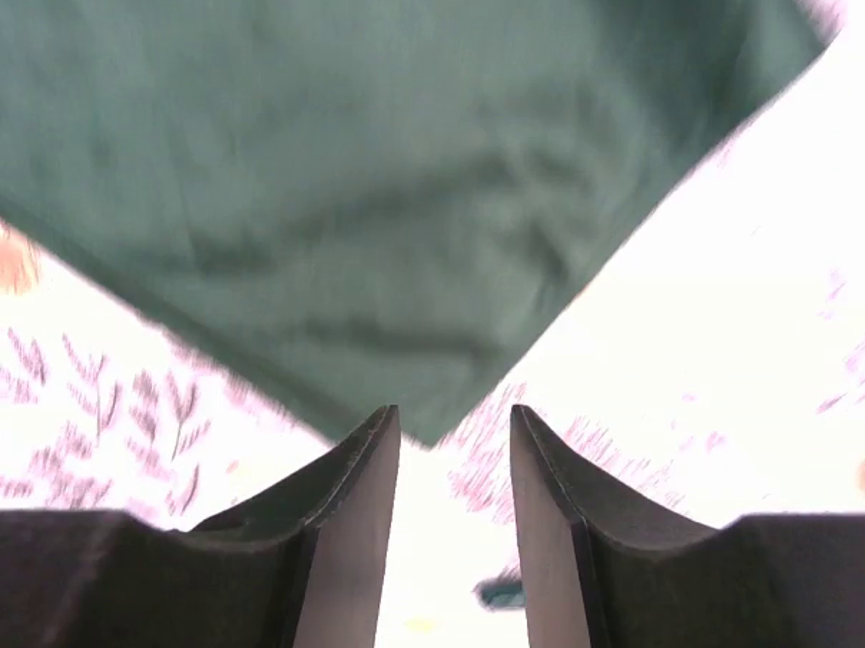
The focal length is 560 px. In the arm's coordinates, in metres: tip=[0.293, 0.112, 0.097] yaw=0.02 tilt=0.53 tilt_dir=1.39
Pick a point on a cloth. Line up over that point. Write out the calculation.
Cloth: pixel (358, 195)
Going straight down, the gripper lands at: (433, 319)
Offset right in the picture ≈ -0.027 m
Offset up in the picture ≈ 0.051 m
Picture right, in the arm's axes = (cos(yaw), sin(yaw)) = (cos(0.02), sin(0.02)) = (1.000, 0.020)
Picture up, in the arm's axes = (-sin(yaw), cos(yaw)) = (-0.020, 1.000)
Move = offset right · picture right + offset up · picture up = -0.027 · (1.000, 0.020) + 0.051 · (-0.020, 1.000) = (-0.028, 0.050) m
New position = tip + move = (0.293, 0.112) + (-0.028, 0.050) = (0.265, 0.162) m
Length of the move = √((-0.028)² + 0.050²) = 0.057 m
Already lined up (within 0.02 m)? 0.057 ≥ 0.02, so no
